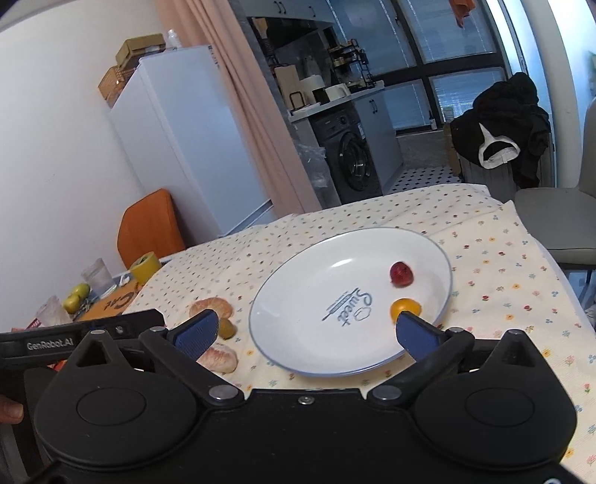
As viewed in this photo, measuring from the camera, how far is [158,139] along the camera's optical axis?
3.247 feet

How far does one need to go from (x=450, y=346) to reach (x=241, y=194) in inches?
47.61

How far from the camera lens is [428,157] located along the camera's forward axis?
2443mm

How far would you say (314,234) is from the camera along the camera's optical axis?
0.48m

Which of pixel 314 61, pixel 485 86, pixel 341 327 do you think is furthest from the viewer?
pixel 314 61

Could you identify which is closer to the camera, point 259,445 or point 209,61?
point 259,445

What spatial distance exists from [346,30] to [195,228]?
99.53 inches

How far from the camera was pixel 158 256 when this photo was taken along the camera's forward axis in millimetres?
1194

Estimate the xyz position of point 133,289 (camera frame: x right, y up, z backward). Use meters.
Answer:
(-0.448, -0.112, -0.612)

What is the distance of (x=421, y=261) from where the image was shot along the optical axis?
271 millimetres

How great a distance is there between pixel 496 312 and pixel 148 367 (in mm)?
254

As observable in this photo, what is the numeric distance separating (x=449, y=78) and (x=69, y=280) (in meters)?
3.16

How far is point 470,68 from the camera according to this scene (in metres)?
1.75

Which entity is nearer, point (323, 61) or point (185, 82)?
point (185, 82)

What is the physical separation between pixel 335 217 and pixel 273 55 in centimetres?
149.7

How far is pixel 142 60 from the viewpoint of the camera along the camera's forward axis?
77.2 cm

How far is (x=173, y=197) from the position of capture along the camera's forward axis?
1.16m

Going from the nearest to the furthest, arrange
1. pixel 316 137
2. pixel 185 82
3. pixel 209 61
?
pixel 185 82 < pixel 209 61 < pixel 316 137

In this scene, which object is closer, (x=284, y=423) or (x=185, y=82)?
(x=284, y=423)

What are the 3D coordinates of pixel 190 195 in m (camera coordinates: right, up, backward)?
(-0.489, 0.212, -1.088)

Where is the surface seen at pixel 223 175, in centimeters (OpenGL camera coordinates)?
(-35.6, 30.1, -112.5)

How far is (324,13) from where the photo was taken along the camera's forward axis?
6.229 feet

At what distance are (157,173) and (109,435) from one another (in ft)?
4.40
